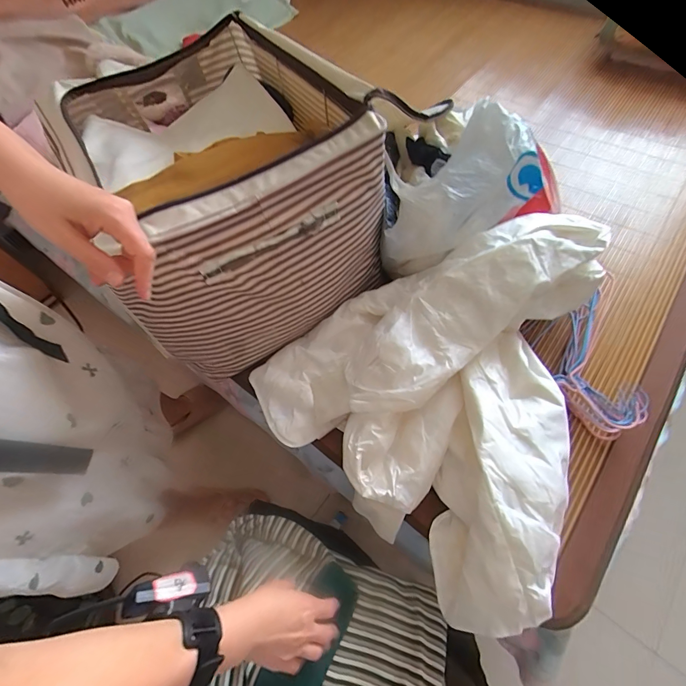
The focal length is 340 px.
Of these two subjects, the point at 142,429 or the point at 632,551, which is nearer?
the point at 142,429

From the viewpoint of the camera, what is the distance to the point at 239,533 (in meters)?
0.56

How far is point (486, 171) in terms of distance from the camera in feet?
1.80

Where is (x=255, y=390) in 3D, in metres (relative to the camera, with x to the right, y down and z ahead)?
(-0.156, 0.085, 0.611)

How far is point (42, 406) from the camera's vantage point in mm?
420

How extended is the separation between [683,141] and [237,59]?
125.8cm

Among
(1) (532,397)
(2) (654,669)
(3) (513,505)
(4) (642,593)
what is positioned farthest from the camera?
(4) (642,593)

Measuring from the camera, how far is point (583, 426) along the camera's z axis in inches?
22.06

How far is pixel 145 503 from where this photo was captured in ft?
2.07

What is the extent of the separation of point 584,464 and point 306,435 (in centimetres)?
44.1

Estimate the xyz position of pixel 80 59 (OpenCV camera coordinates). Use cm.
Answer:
(-90.2, -97.6, 118.1)

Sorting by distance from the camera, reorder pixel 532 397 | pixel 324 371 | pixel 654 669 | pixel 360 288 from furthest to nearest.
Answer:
pixel 654 669, pixel 360 288, pixel 324 371, pixel 532 397

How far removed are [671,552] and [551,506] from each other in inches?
46.93

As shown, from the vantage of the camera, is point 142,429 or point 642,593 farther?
point 642,593

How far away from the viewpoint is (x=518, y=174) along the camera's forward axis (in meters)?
0.56

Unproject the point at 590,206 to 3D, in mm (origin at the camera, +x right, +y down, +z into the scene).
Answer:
(616, -339, 853)

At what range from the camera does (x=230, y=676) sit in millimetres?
431

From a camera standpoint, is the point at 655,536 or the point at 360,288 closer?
the point at 360,288

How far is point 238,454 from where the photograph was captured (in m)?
1.46

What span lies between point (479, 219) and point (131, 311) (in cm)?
54.8

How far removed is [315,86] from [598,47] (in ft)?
5.40

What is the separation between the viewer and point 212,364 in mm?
599
